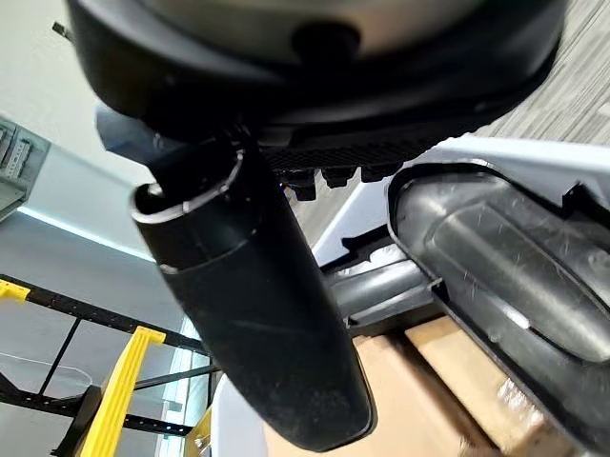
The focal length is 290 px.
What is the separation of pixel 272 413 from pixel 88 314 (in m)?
1.027

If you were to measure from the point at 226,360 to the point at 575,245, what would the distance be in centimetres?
27.4

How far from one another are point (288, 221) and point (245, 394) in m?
0.051

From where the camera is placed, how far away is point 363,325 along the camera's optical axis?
36.3 centimetres

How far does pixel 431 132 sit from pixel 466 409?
0.316 meters

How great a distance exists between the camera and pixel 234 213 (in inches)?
2.38

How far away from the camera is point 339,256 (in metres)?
0.484

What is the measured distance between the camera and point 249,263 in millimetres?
64

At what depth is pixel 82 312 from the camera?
86.4 cm

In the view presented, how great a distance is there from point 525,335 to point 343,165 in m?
0.229

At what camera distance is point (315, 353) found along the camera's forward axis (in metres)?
0.078

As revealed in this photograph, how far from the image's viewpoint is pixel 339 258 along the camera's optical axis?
1.438 feet

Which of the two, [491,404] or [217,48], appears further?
[491,404]

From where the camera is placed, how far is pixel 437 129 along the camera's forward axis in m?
0.061

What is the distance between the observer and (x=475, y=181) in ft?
1.003

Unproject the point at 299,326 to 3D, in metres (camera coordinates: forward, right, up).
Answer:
(0.074, -0.001, -0.023)

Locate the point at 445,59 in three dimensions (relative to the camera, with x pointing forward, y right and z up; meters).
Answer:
(0.048, 0.024, 0.030)

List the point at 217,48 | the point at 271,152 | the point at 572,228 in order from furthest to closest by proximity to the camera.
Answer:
the point at 572,228
the point at 271,152
the point at 217,48

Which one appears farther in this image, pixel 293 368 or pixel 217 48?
pixel 293 368

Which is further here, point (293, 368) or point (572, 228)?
point (572, 228)

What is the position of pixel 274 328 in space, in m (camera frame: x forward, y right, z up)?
(0.072, -0.007, -0.023)

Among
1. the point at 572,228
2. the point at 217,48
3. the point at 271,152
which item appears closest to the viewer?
the point at 217,48
